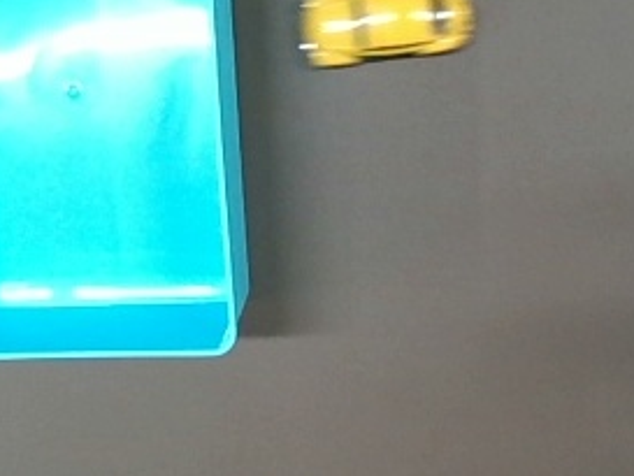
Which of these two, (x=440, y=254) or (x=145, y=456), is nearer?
(x=440, y=254)

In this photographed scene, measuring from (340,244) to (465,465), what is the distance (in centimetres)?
18.7

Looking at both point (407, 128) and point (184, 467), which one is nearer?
point (407, 128)

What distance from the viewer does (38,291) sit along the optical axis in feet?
2.174

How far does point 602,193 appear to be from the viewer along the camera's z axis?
608 mm

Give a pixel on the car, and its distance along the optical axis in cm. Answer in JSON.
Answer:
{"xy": [386, 19], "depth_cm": 58.2}

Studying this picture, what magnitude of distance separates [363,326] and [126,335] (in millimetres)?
163

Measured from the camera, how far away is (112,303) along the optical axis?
658 mm

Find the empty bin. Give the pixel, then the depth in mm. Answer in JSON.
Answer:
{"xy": [17, 145], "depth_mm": 647}

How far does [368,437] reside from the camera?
652 millimetres

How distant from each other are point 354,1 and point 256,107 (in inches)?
3.86

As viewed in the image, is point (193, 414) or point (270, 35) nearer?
point (270, 35)

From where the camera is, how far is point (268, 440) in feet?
2.164

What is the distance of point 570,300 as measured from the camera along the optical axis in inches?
24.46

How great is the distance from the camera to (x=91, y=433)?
67.2cm

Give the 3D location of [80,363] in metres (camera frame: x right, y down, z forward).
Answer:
(-0.170, 0.092, 0.665)

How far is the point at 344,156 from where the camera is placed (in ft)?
2.045

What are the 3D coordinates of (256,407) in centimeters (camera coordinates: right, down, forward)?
(-4.3, 12.4, 65.7)

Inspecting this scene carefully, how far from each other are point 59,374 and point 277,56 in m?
0.278
